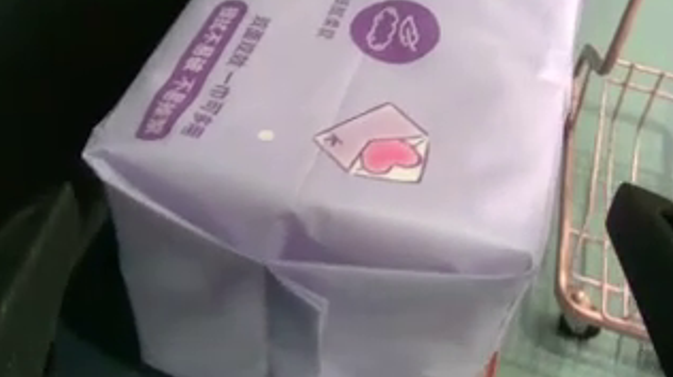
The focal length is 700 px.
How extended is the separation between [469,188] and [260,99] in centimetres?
4.8

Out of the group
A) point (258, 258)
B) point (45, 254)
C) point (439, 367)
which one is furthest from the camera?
point (439, 367)

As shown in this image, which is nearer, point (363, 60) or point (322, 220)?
point (322, 220)

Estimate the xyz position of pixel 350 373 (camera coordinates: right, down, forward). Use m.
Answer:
(0.003, 0.043, 0.161)

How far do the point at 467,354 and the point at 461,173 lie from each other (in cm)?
4.1

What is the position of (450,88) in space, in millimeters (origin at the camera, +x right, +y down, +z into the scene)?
(25, -22, 158)

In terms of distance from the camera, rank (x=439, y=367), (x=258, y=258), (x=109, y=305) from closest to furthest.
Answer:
(x=258, y=258), (x=439, y=367), (x=109, y=305)

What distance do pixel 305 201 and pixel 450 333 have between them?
1.62 inches

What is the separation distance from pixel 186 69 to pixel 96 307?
110 mm

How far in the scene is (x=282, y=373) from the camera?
0.534 feet

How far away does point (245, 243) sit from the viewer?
0.429 feet

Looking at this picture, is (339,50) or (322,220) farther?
(339,50)

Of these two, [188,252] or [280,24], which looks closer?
[188,252]

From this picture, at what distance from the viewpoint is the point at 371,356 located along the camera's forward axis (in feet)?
0.501

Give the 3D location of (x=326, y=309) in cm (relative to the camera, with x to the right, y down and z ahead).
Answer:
(-0.2, 2.4, 13.7)

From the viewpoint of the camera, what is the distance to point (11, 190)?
258 mm

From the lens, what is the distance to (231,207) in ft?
0.437

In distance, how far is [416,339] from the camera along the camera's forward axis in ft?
0.478

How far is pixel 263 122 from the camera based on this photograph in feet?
0.481

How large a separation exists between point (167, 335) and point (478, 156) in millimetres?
91

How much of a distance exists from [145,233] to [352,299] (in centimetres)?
4.4

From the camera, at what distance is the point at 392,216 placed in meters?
0.134

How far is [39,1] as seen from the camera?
0.322 meters
